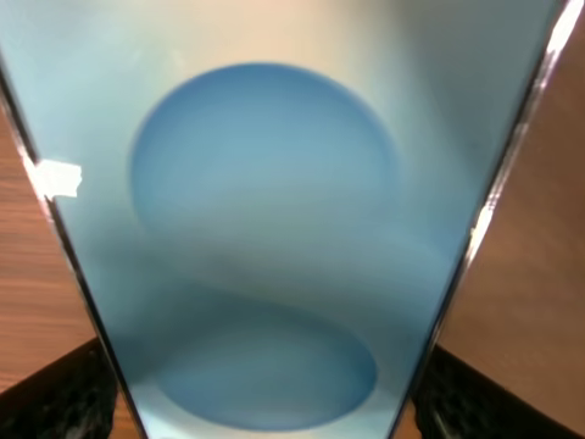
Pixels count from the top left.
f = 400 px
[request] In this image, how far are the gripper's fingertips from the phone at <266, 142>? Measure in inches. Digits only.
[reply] 2.2
